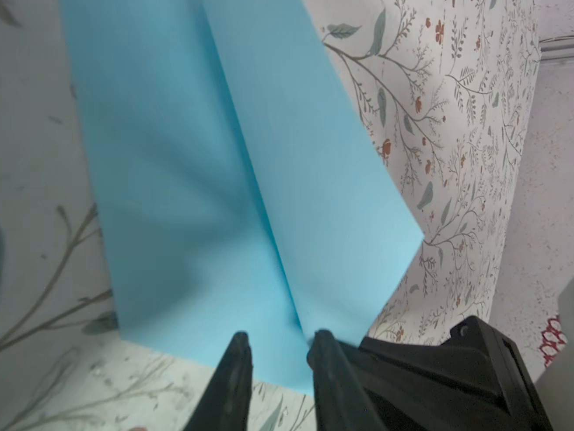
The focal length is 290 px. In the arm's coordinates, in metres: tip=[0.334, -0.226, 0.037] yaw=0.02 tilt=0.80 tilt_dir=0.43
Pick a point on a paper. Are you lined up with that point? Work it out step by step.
Paper: pixel (180, 172)
Spot straight below the gripper: (223, 302)
Gap right in the picture ≈ -0.014 m
Gap up in the picture ≈ 0.051 m
Picture right, in the arm's axes = (cos(yaw), sin(yaw)) = (cos(0.02), sin(0.02)) = (1.000, 0.020)
Picture up, in the arm's axes = (-sin(yaw), cos(yaw)) = (-0.020, 1.000)
Move = gap right × picture right + gap up × picture up = -0.014 × (1.000, 0.020) + 0.051 × (-0.020, 1.000) = (-0.015, 0.051) m
New position = tip + move = (0.334, -0.226) + (-0.015, 0.051) = (0.319, -0.175) m
Length of the move = √((-0.015)² + 0.051²) = 0.053 m
Lined up (within 0.02 m)? 0.053 ≥ 0.02, so no
